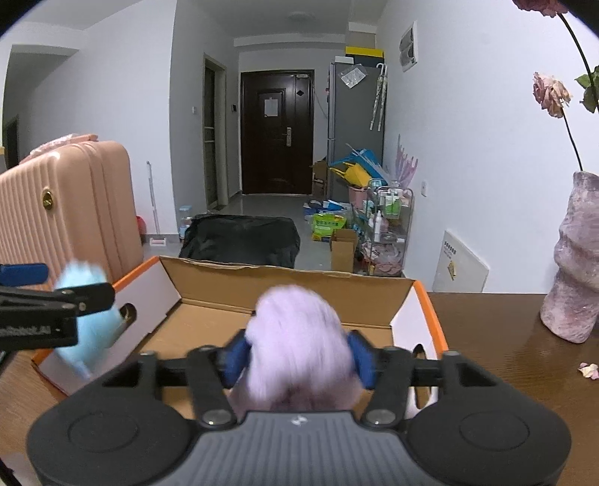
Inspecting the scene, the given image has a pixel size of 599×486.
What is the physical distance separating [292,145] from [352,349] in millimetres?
4520

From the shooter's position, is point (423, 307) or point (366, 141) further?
point (366, 141)

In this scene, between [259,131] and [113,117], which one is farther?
[259,131]

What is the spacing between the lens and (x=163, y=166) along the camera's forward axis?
7.343 ft

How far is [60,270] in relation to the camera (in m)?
0.26

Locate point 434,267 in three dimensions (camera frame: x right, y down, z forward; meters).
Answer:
(0.708, -0.011, 1.361)

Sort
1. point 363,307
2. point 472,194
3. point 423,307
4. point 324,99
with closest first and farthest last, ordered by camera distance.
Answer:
point 423,307
point 363,307
point 472,194
point 324,99

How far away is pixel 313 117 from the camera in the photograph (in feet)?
12.88

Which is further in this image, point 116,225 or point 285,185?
point 285,185

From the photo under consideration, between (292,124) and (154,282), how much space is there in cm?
434.6

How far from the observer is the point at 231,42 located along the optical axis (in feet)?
9.90

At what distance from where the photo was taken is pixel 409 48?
136.2cm

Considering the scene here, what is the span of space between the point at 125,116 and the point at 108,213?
2616 mm

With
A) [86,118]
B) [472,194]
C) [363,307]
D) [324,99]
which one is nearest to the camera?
[363,307]

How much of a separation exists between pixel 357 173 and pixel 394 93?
825 millimetres

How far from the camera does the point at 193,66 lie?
2.22 metres

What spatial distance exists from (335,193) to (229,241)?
1.86m

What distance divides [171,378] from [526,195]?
0.94 meters

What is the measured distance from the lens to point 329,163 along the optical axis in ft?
8.58

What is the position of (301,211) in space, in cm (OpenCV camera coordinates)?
(0.8, -76.1, 358.2)

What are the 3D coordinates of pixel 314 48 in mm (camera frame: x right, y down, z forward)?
(214, -3448, 3327)

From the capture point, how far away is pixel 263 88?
12.212 ft

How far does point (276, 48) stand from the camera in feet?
10.94
